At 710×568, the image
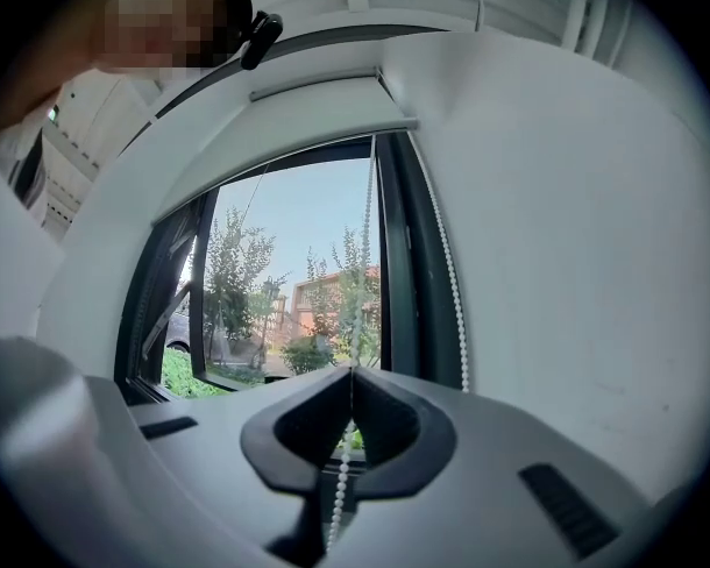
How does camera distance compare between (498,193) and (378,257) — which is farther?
(378,257)

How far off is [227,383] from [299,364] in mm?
286

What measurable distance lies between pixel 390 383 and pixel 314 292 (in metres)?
0.413

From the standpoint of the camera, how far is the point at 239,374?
475 mm

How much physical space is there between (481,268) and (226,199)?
0.830m

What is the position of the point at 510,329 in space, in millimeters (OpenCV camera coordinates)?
(121, 37, 109)

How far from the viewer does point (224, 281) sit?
524 mm

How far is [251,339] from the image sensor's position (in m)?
0.484

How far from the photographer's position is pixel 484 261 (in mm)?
146

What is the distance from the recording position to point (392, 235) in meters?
0.280

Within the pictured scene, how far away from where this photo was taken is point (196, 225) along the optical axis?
505 millimetres

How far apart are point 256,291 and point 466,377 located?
1.803ft

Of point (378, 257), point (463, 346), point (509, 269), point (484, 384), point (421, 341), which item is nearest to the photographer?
point (509, 269)

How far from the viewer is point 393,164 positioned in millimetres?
343

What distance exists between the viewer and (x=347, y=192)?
1.634ft

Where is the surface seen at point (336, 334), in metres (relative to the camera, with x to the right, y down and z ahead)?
(-0.047, 0.134, 0.451)

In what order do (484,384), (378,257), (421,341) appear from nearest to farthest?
(484,384) → (421,341) → (378,257)

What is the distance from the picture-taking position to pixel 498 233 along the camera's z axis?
12.0cm

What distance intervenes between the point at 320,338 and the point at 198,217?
0.643 metres

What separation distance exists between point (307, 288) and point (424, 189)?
0.370 metres

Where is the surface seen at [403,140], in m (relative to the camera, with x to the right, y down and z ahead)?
(0.111, -0.328, 0.326)

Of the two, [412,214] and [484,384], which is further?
[412,214]
